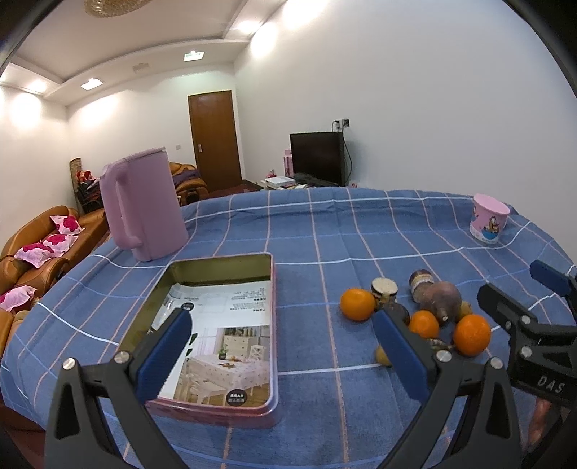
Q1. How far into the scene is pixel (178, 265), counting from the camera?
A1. 28.6 centimetres

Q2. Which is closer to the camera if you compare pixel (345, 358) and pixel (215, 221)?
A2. Pixel (345, 358)

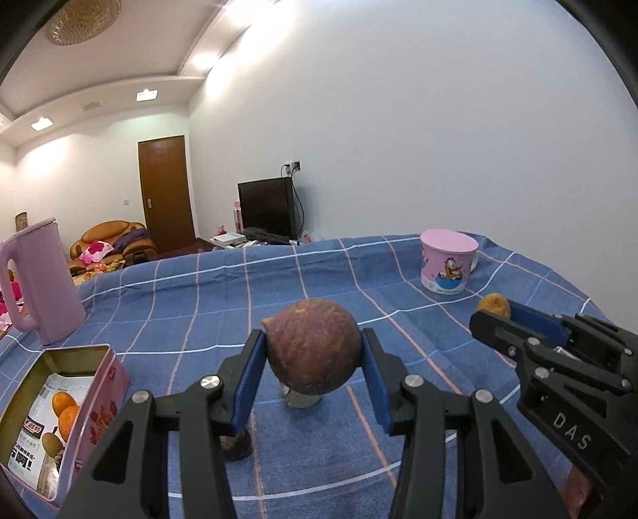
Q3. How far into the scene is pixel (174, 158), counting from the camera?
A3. 346.1 centimetres

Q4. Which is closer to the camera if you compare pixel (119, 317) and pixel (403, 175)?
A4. Pixel (119, 317)

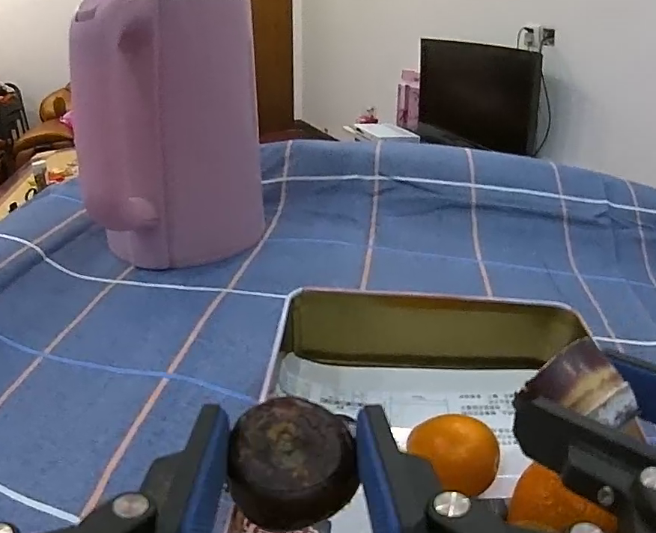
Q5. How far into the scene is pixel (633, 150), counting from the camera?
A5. 121.7 centimetres

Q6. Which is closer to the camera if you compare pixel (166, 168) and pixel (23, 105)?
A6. Pixel (166, 168)

